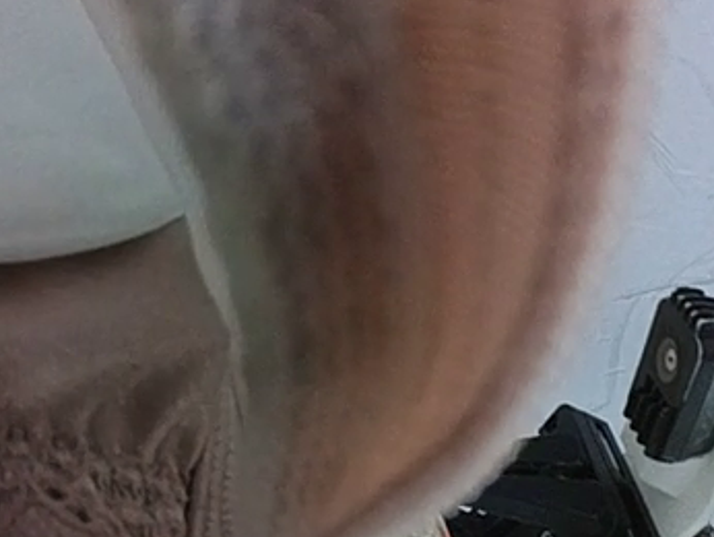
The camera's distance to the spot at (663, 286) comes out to 541 mm.
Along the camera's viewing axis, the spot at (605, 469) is 246 mm out.
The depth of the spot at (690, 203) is 505 mm.
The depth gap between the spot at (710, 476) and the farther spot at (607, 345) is 369 mm.
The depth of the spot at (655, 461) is 220 mm.
